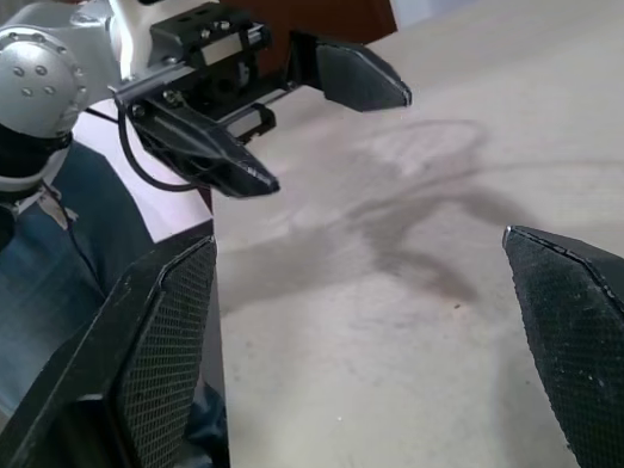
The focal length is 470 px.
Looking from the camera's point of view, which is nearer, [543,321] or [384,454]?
[543,321]

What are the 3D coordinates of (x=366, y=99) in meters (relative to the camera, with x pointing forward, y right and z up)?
(0.207, 0.024, 0.060)

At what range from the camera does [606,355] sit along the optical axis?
0.07 meters

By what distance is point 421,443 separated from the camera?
0.23 metres

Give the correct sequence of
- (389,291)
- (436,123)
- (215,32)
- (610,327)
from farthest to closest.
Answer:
1. (436,123)
2. (389,291)
3. (215,32)
4. (610,327)

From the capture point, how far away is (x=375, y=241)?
1.155ft

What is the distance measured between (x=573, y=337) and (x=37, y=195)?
1.148 ft

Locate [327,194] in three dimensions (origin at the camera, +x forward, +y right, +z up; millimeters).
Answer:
(430, 14, 37)

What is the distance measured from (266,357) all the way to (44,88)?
203 mm

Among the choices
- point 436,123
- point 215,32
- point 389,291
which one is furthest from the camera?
point 436,123

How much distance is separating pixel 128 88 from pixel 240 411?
18.9 cm

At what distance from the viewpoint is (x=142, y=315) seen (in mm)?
69

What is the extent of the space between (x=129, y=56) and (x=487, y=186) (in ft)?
0.86

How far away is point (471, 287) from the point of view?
28.5 cm

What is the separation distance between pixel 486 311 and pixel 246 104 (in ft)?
0.57

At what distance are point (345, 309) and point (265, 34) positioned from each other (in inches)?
6.97

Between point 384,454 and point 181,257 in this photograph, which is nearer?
point 181,257

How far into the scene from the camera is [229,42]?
0.21m

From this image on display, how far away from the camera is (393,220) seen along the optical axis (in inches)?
14.30

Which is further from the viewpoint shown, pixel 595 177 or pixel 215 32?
pixel 595 177

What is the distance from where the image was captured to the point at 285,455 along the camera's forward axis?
0.25 meters

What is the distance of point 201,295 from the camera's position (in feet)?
0.30

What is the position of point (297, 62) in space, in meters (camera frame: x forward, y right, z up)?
(0.226, -0.007, 0.083)
